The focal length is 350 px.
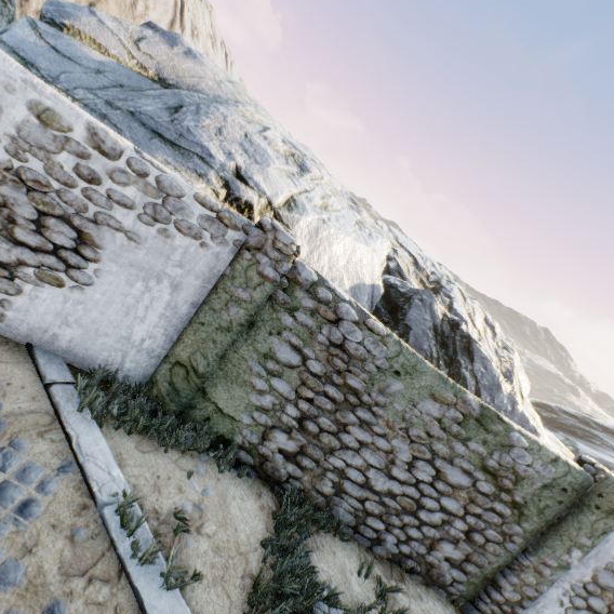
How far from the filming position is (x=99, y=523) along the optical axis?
326 cm

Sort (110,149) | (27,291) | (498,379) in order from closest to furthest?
1. (110,149)
2. (27,291)
3. (498,379)

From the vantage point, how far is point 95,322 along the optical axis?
4568 millimetres

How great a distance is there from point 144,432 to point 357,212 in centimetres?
735

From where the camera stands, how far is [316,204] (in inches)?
282

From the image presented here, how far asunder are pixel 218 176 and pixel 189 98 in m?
3.12

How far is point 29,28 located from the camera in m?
5.93

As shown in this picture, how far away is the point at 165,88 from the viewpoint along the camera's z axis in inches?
320

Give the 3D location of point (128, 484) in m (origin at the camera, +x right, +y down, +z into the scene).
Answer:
(-1.98, 1.97, 3.77)

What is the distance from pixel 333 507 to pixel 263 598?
205 cm

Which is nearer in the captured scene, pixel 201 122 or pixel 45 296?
pixel 45 296

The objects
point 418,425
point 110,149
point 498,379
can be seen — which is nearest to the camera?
point 110,149

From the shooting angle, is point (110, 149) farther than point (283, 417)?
No

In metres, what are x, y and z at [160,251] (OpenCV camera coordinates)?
(-1.90, -0.72, 4.42)

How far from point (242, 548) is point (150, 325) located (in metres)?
3.02

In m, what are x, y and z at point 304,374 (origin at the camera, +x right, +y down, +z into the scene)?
(-0.04, 0.96, 4.94)

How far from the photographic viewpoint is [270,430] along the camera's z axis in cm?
511

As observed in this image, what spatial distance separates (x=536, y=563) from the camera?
5498mm

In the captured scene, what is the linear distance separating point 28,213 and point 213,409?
338 cm

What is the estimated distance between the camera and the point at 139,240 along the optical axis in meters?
4.33

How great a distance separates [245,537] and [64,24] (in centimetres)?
993

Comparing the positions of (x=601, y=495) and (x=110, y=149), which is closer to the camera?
(x=110, y=149)

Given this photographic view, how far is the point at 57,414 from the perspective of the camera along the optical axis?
388 cm
